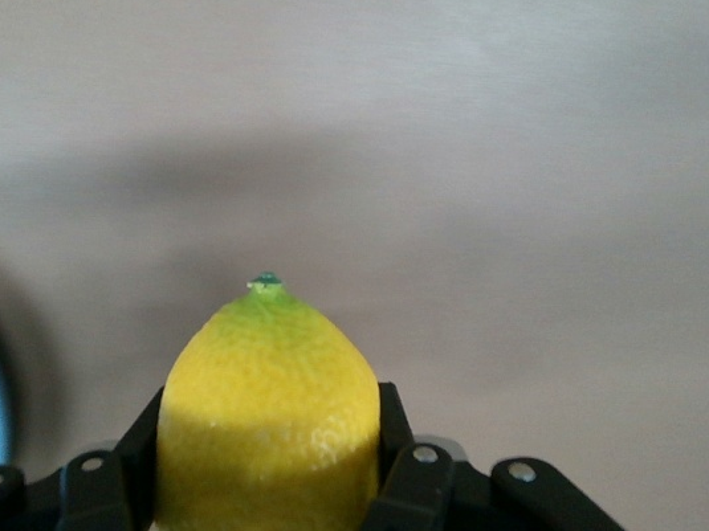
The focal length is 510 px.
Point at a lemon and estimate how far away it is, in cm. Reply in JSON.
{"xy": [268, 423], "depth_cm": 11.0}
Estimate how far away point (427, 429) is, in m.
0.26
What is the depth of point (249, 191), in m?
0.24
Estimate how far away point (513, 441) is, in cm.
25.6
